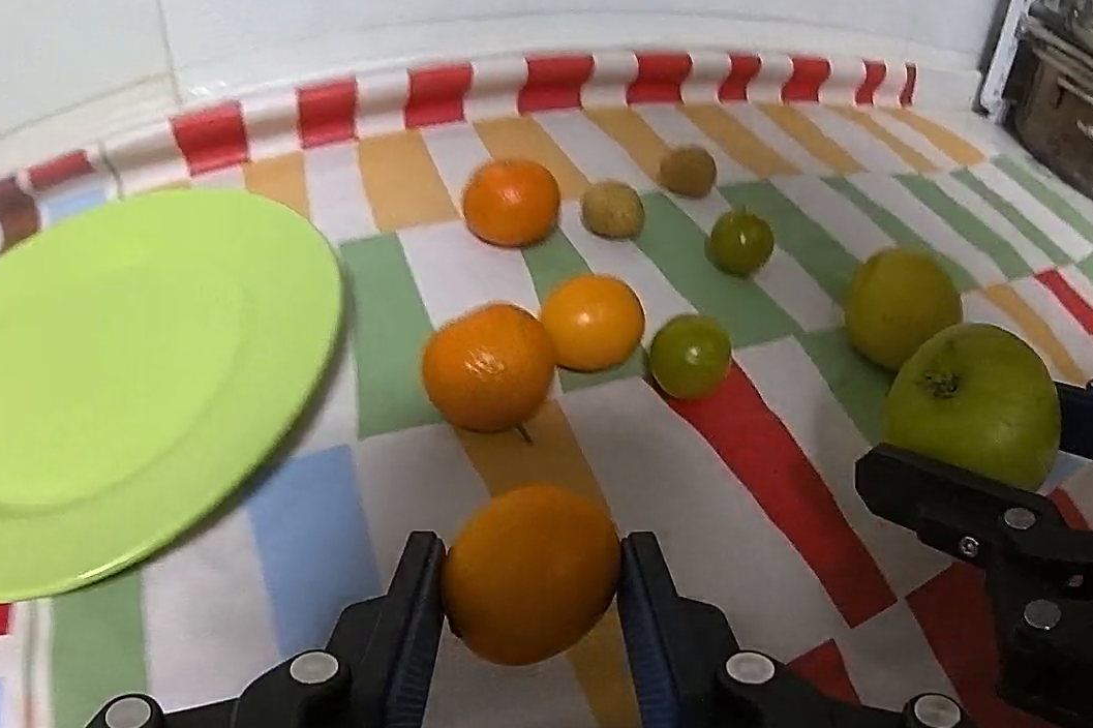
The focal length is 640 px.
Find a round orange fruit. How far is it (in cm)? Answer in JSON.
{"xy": [528, 579], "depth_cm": 10.1}
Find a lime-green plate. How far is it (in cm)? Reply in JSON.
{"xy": [126, 364], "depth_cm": 20.8}
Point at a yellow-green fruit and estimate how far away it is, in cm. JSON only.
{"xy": [902, 299], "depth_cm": 20.1}
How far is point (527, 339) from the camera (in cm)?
18.8
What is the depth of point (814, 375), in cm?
22.4
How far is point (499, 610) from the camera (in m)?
0.10
